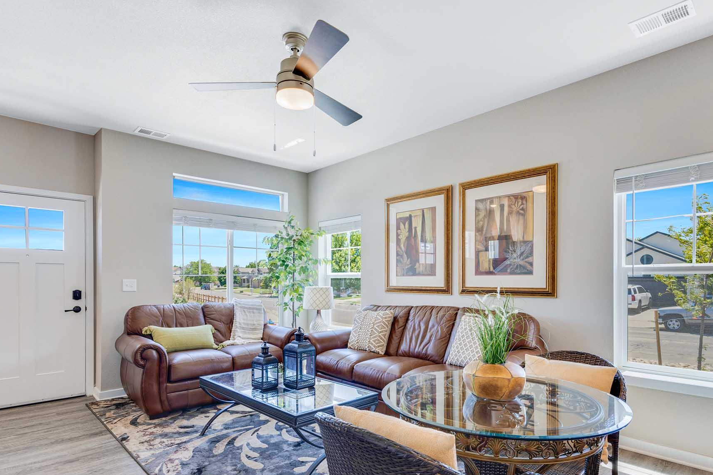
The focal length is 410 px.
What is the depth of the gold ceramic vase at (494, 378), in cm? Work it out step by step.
Opposite edges: (463, 379), (525, 382)
Physical span ~ 25.3 cm
Span in pixels = sqrt((525 - 463)**2 + (382 - 379)**2) = 62 px
Distance from the camera = focal length * physical span / span in pixels = 410 * 25.3 / 62 = 167.3 cm
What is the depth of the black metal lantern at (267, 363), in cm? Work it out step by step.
Opposite edges: (264, 341), (265, 391)
Physical span ~ 36.0 cm
Span in pixels = sqrt((265 - 264)**2 + (391 - 341)**2) = 50 px
Distance from the camera = focal length * physical span / span in pixels = 410 * 36.0 / 50 = 295.2 cm
